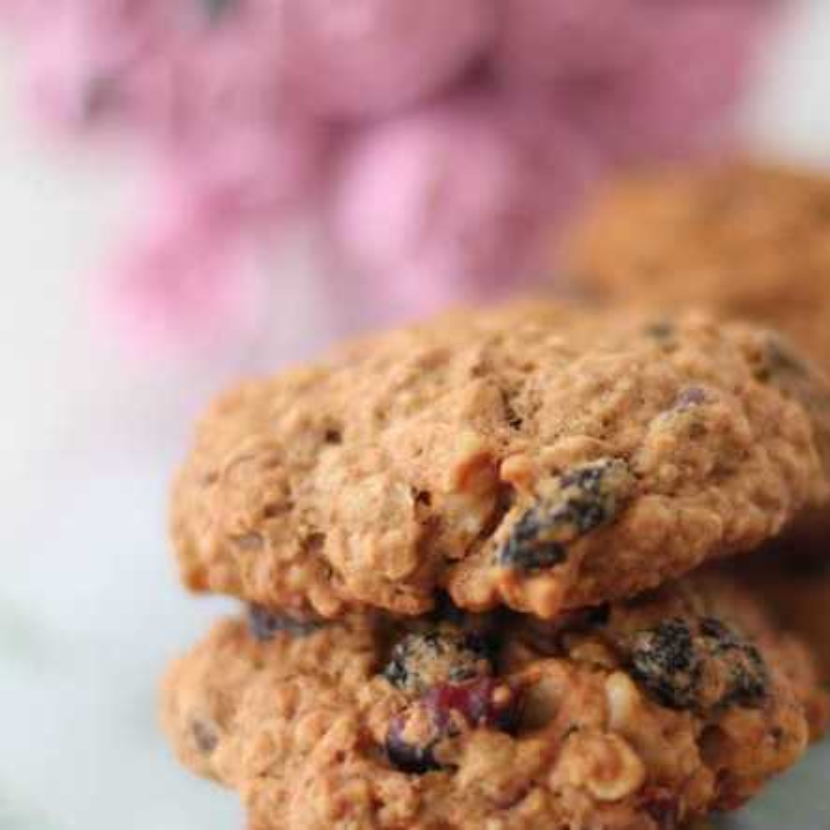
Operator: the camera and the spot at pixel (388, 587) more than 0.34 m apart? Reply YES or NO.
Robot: NO
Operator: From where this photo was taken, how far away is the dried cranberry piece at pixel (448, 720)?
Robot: approximately 0.202 m
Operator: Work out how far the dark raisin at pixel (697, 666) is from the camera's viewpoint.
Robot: approximately 0.207 m
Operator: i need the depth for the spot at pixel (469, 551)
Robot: approximately 0.203 m
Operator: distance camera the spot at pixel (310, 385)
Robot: approximately 0.230 m
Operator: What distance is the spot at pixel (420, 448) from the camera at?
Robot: approximately 0.208 m
